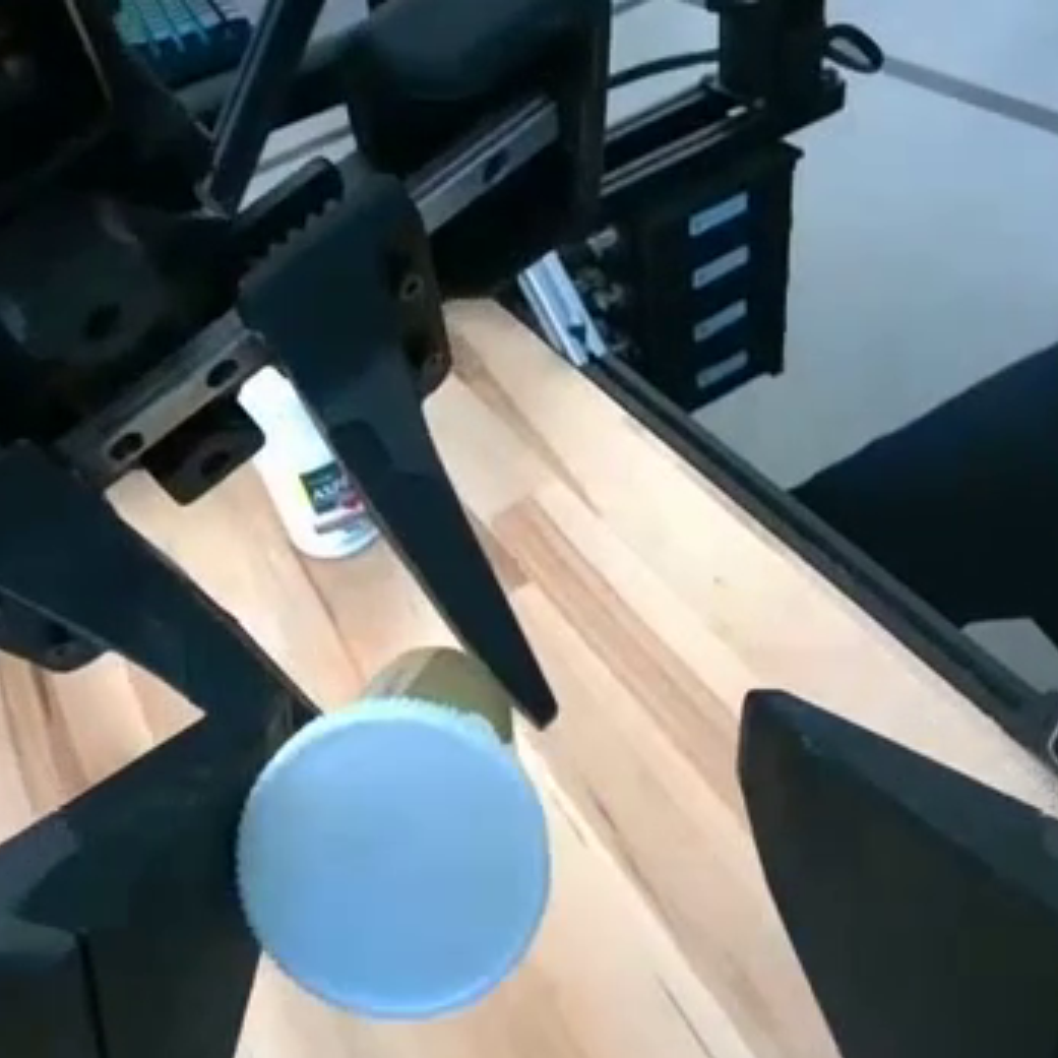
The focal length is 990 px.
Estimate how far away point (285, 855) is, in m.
0.082
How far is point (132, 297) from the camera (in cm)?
15.0
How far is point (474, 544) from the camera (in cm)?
14.4
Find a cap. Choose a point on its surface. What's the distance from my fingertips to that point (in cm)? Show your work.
Where the fingertips would meet: at (521, 731), depth ≈ 11.0 cm
Cap: at (394, 855), depth ≈ 8.1 cm
Ahead = object depth - fingertip depth = 8.1 - 11.0 = -2.9 cm
Right of the fingertips ≈ -1.3 cm
Down from the fingertips ≈ 0.5 cm
Total distance = sqrt(ahead^2 + right^2 + down^2) = sqrt((-2.9)^2 + (-1.3)^2 + 0.5^2) = 3.2 cm
